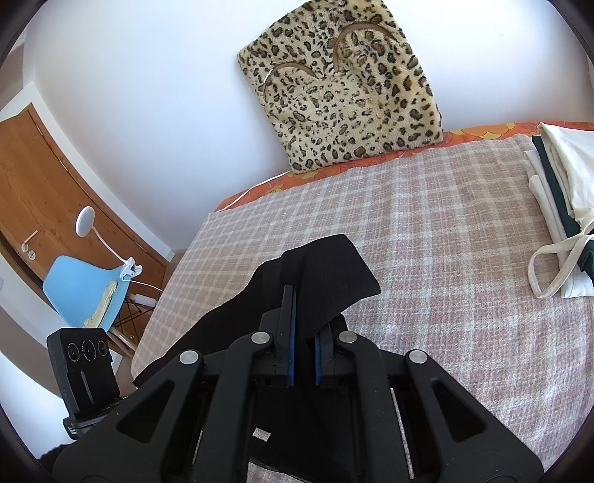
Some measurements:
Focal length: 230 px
Operator: Compare pixel (202, 90) with pixel (196, 159): which one is closer to the camera?
Robot: pixel (202, 90)
Operator: Determine whether pixel (319, 212) is positioned at a distance of less than 8.8 inches from the camera. Write 1 for yes and 0 for no.
Robot: 0
Operator: Pixel (274, 172) — depth, in inches?
Robot: 27.5
Operator: what depth is pixel (121, 211) at
(in inches)
Robot: 52.9
